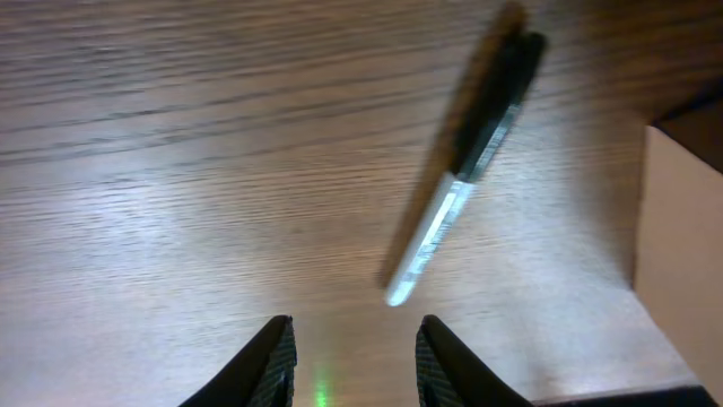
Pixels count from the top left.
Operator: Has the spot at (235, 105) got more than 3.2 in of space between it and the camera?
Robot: Yes.
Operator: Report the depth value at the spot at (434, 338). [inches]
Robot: The spot at (434, 338) appears at a camera distance of 3.1 in.
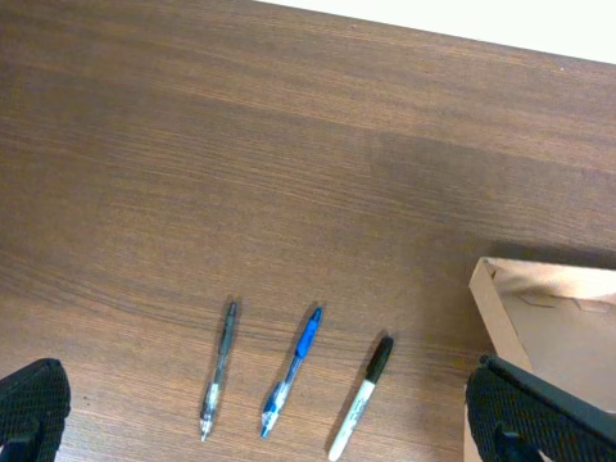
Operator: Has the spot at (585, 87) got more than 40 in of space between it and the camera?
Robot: No.
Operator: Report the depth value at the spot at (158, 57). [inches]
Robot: The spot at (158, 57) appears at a camera distance of 20.0 in.
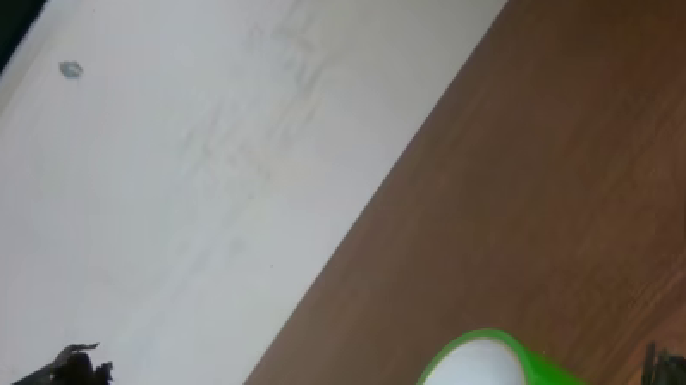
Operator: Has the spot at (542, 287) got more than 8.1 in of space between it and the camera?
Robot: Yes.
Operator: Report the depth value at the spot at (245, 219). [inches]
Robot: The spot at (245, 219) appears at a camera distance of 24.9 in.
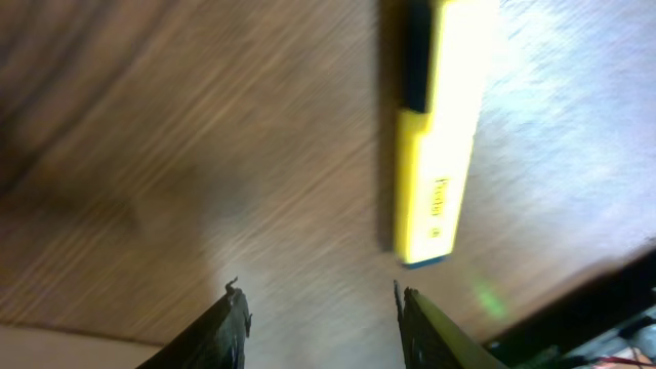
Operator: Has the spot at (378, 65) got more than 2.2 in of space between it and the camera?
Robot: Yes.
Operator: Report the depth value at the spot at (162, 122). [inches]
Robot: The spot at (162, 122) appears at a camera distance of 4.0 in.
